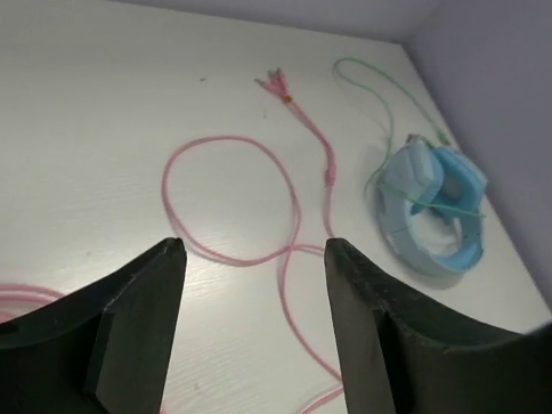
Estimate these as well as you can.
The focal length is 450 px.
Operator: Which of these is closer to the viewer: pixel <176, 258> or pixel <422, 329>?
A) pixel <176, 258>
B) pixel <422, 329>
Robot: B)
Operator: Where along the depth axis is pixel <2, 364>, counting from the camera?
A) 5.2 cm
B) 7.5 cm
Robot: A)
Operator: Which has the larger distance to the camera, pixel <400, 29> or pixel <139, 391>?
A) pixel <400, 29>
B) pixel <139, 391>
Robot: A)
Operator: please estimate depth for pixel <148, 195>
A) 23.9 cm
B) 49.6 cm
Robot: B)
